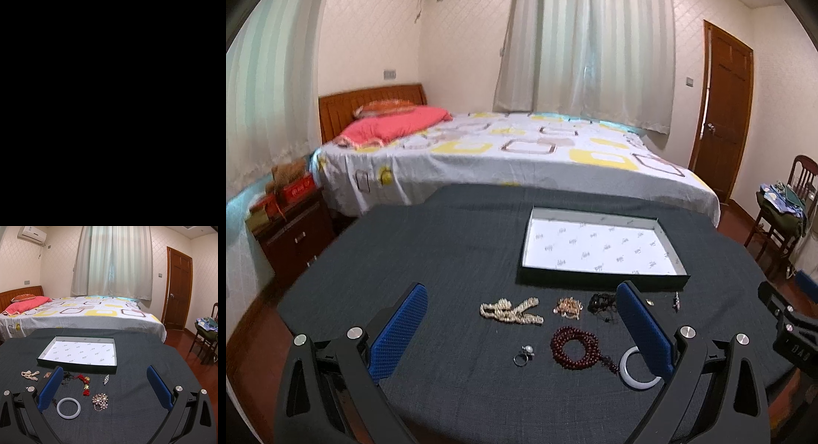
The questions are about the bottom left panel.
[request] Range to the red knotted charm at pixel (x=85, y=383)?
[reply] 30.4 cm or so.
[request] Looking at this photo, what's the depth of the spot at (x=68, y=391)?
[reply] 27.0 cm.
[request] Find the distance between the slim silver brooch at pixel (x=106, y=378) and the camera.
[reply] The slim silver brooch at pixel (x=106, y=378) sits about 32.5 cm away.
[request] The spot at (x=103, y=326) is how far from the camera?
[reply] It's roughly 75.3 cm from the lens.
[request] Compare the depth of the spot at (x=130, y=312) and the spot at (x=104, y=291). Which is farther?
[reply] The spot at (x=104, y=291) lies farther out.
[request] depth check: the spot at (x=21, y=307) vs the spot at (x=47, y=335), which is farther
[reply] It's the spot at (x=21, y=307).
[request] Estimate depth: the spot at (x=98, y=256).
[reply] I'd say 161.9 cm.
